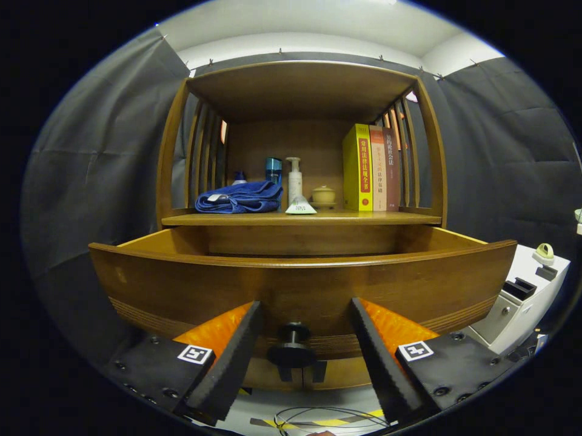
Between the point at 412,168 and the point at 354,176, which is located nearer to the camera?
the point at 412,168

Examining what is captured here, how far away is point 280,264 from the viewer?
0.467ft

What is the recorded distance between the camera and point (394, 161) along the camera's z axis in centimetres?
49.3

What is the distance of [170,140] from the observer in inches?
13.74

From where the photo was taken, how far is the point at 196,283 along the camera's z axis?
148 millimetres

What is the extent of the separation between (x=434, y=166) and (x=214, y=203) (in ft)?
1.630

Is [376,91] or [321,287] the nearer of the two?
[321,287]

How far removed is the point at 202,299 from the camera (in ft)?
0.491

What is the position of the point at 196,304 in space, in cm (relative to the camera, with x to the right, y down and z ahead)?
(-8.8, 8.8, 15.1)

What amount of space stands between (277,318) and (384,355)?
104 mm

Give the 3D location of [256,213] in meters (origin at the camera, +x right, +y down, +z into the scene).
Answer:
(-0.076, -0.012, 0.428)

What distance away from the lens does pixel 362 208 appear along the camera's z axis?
505 mm

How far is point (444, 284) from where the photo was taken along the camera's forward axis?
5.41 inches

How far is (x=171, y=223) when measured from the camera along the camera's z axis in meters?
0.339

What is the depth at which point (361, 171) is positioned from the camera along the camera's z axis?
501 mm

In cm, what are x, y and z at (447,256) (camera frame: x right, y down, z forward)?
(13.9, 3.8, 13.5)

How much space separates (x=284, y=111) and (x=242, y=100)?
0.164m

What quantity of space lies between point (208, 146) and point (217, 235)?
0.312 metres

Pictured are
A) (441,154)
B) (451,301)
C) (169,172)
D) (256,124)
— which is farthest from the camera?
(256,124)

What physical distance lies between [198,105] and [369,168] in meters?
0.537

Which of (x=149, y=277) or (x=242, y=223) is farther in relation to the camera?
(x=242, y=223)

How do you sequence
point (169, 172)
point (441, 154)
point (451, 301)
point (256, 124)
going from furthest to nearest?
point (256, 124), point (169, 172), point (441, 154), point (451, 301)

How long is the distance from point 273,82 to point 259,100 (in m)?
0.118
